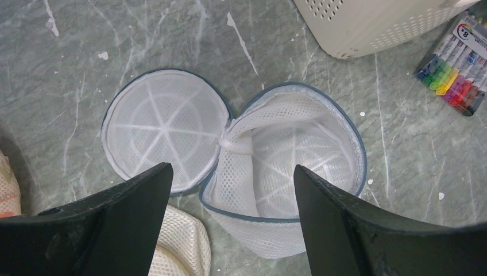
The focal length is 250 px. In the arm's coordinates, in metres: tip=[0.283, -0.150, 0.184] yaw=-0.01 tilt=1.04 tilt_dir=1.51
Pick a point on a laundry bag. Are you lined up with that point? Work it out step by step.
Laundry bag: pixel (169, 123)
Spot straight below the gripper: (227, 172)
Offset right in the image ≈ -0.071 m
Offset up in the image ≈ 0.058 m
Image right, in the arm's axes = (cos(yaw), sin(yaw)) = (cos(-0.01), sin(-0.01)) = (1.000, -0.010)
Image up, in the arm's axes = (-sin(yaw), cos(yaw)) = (0.010, 1.000)
Move = offset right · image right + offset up · image up = -0.071 · (1.000, -0.010) + 0.058 · (0.010, 1.000) = (-0.070, 0.059) m
Goal = tip + move = (0.283, -0.150) + (-0.070, 0.059) = (0.213, -0.091) m
Length of the move = √((-0.070)² + 0.059²) = 0.092 m
Lined up (within 0.02 m)? 0.092 ≥ 0.02, so no
